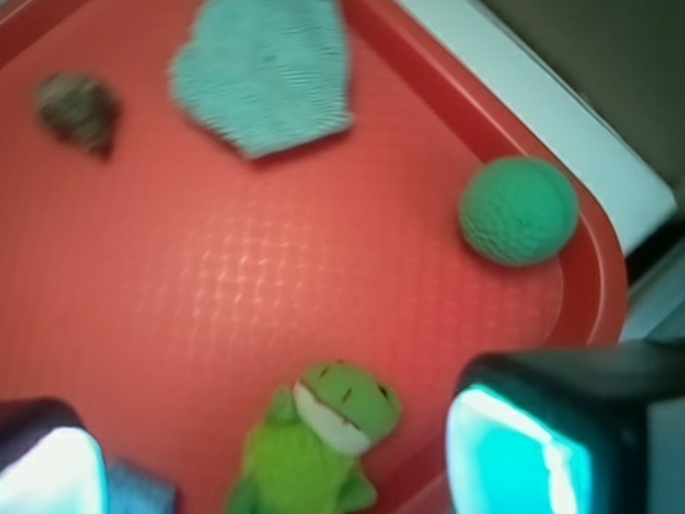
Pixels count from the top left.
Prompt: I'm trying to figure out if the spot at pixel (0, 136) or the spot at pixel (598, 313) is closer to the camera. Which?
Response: The spot at pixel (598, 313)

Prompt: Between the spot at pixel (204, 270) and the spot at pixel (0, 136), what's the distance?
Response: Roughly 12.8 centimetres

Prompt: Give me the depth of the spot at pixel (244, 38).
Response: Roughly 21.7 centimetres

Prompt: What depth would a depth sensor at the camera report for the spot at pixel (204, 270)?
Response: Roughly 19.8 centimetres

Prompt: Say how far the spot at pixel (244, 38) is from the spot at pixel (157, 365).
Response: Roughly 15.3 centimetres

